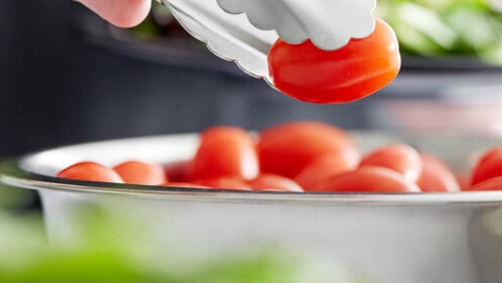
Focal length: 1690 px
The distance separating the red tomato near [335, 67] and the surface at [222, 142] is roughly 3.1in.
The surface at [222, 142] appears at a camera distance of 22.3in.
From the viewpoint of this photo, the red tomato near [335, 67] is 19.7in away.
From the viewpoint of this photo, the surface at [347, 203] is 17.8in away.
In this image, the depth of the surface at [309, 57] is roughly 19.5in.
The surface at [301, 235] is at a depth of 18.0in.
